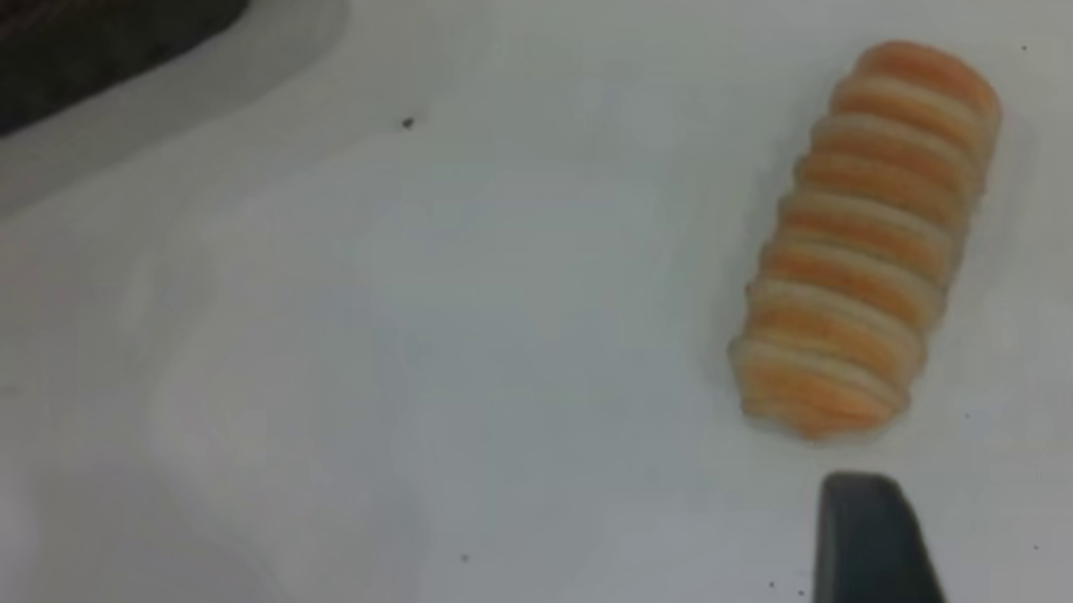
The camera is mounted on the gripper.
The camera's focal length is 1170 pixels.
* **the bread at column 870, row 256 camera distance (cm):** 38.9
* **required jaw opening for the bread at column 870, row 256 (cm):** 6.3
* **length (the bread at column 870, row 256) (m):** 0.143
